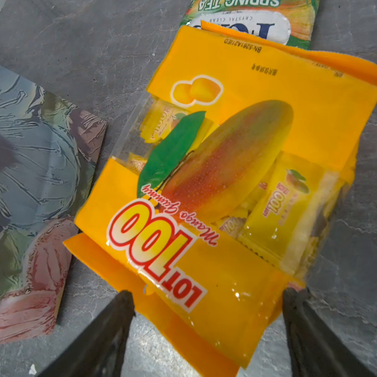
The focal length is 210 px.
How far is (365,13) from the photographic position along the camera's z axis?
15.6 centimetres

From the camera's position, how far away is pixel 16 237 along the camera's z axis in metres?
0.17

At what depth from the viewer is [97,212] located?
0.14 meters

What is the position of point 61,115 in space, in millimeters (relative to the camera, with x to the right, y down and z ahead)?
(-120, -66, 212)

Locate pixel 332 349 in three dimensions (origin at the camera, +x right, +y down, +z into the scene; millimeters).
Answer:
(41, 43, 59)

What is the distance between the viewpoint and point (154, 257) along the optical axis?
0.12m

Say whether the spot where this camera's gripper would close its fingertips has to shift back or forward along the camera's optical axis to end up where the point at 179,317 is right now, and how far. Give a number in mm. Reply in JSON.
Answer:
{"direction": "forward", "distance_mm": 19}

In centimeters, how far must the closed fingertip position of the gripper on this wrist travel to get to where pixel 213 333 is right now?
1.7

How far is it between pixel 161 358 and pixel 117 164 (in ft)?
0.47

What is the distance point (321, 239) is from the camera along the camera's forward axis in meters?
0.10

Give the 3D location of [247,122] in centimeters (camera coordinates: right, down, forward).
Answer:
(3.4, -3.6, 11.9)

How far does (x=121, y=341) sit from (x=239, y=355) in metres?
0.05

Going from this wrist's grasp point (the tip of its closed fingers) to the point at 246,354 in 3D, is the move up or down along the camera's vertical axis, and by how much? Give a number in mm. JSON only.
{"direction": "down", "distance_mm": 20}

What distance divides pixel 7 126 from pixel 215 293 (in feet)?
0.61

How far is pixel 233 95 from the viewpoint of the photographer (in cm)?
12.5

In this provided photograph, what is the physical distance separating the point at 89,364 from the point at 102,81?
0.30 meters

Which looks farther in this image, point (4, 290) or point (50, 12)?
point (50, 12)

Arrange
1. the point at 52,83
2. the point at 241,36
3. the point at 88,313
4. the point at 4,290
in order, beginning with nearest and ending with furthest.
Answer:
the point at 241,36, the point at 4,290, the point at 88,313, the point at 52,83

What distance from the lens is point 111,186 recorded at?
0.471 feet

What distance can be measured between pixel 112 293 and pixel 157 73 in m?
0.18

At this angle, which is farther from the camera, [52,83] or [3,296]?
[52,83]

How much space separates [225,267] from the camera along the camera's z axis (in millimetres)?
108

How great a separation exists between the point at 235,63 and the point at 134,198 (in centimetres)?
10.0

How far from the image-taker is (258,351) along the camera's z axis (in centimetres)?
14.3

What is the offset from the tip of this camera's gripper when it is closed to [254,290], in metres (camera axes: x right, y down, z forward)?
(0.024, -0.003, 0.003)

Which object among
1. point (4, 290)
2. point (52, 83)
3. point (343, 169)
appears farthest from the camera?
point (52, 83)

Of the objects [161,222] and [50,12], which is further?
[50,12]
